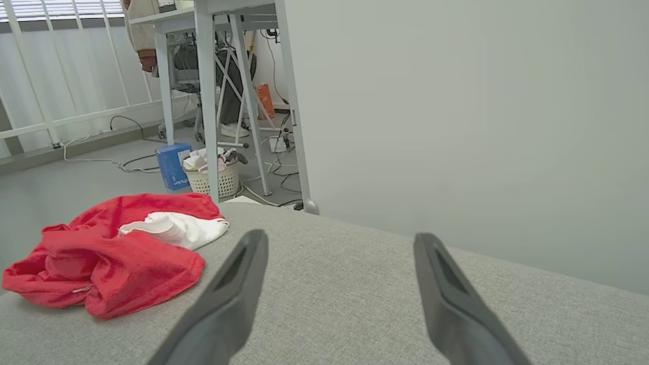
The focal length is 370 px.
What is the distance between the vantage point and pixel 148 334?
12.53 inches

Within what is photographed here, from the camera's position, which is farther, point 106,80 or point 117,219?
point 106,80

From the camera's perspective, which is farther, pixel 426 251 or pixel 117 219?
pixel 117 219

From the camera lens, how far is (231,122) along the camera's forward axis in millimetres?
2678

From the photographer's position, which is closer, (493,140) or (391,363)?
(391,363)

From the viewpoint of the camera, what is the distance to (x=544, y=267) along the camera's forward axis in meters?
0.555

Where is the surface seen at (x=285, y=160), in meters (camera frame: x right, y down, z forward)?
(-0.221, -0.122, 2.096)

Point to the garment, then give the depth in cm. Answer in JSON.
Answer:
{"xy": [110, 261], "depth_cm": 33.8}

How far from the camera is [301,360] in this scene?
26.9 centimetres

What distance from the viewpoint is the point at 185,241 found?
0.442m

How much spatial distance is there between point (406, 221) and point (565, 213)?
0.269m

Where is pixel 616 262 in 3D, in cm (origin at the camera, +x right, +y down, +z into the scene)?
(40.2, 11.0, 49.0)

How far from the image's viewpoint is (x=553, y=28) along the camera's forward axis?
458 mm

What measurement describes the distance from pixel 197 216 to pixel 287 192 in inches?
44.39

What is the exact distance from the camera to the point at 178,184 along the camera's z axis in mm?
1791

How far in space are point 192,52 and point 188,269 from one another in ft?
8.071

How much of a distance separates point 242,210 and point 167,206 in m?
0.132

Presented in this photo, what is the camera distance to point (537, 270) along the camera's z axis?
1.202 feet
